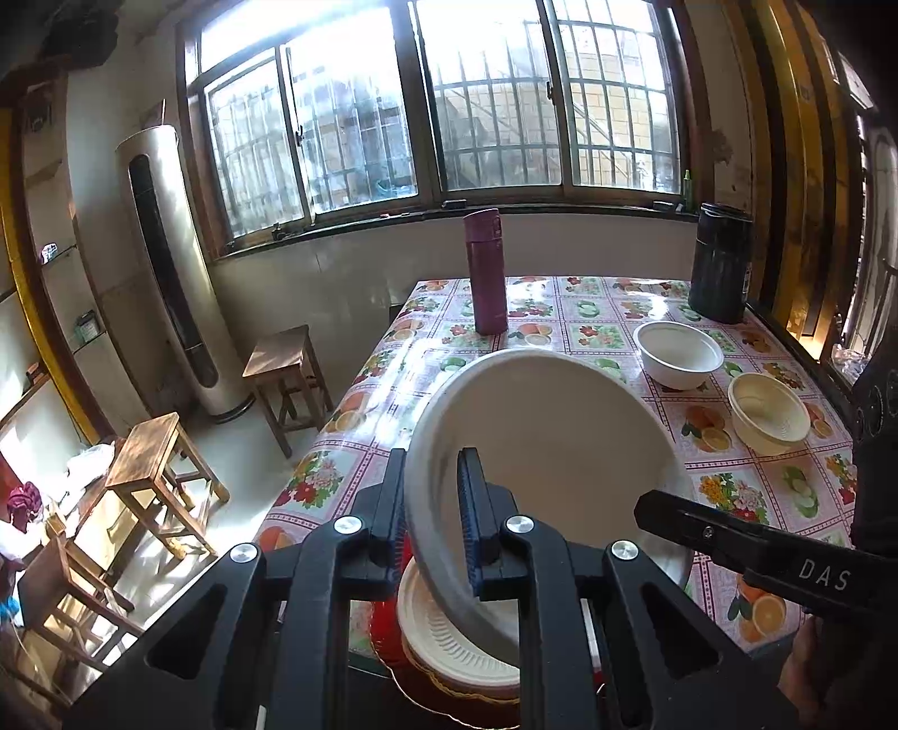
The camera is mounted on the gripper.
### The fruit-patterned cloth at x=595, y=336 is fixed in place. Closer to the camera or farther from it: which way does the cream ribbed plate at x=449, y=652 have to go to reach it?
Farther.

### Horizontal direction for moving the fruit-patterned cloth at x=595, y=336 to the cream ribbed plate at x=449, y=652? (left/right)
Left.

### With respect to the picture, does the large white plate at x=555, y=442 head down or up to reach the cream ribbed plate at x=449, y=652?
Down.

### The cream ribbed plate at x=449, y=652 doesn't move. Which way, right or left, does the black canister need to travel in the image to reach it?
Left.

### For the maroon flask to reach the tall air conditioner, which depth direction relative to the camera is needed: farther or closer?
Farther.

